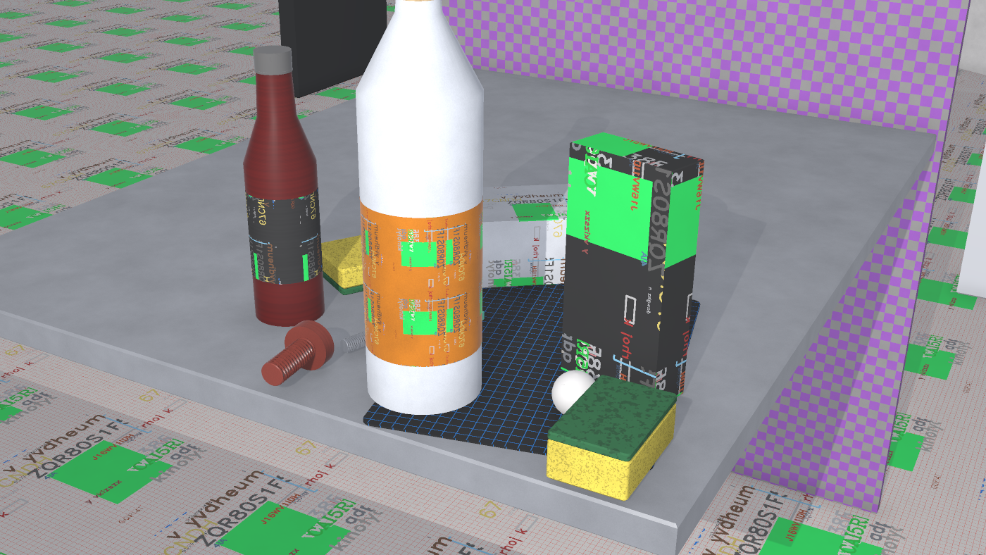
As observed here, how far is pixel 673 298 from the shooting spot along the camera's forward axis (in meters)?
0.81

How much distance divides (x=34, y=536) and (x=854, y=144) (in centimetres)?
129.5

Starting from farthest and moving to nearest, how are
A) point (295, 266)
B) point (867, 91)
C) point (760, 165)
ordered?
1. point (867, 91)
2. point (760, 165)
3. point (295, 266)

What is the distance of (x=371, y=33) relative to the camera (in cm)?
424.8

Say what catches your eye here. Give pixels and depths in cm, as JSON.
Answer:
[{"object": "bottle", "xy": [282, 200], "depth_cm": 91.7}, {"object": "box", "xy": [629, 260], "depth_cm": 81.1}]

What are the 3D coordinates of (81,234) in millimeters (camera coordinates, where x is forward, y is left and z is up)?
(1151, 420, 44)

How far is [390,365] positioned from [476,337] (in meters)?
0.07

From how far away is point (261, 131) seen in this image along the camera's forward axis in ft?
2.98

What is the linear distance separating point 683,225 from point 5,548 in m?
1.28

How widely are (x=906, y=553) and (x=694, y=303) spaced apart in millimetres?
869

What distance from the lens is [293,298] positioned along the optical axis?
954 mm

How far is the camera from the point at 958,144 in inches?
138.87

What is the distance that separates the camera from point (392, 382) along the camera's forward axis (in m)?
0.83

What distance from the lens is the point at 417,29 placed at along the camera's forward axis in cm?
73.9

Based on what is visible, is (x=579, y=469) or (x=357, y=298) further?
(x=357, y=298)

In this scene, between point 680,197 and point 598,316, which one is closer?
point 680,197

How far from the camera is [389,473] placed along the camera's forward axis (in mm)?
1838

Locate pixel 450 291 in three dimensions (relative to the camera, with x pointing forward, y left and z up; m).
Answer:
(0.796, 0.030, -0.010)
